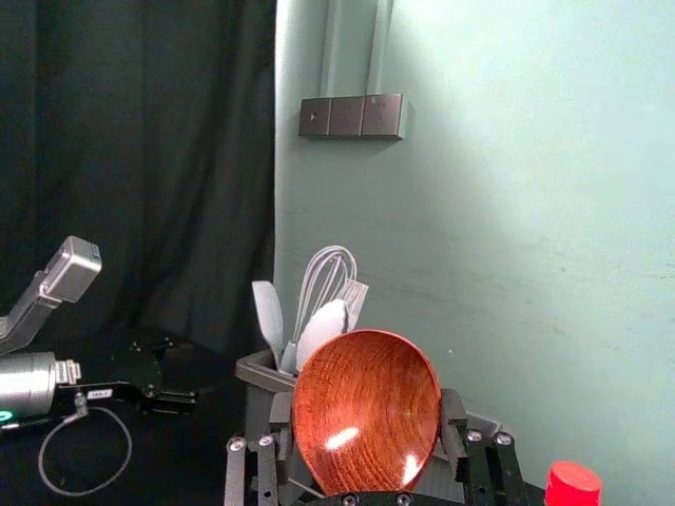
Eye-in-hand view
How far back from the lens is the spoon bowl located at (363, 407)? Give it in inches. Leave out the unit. 6.6
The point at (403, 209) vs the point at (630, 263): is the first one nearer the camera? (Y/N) N.
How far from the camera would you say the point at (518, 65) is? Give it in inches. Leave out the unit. 30.2
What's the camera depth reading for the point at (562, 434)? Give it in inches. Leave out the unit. 29.8
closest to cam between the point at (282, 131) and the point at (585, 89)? point at (585, 89)
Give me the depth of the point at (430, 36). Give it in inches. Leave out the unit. 33.4
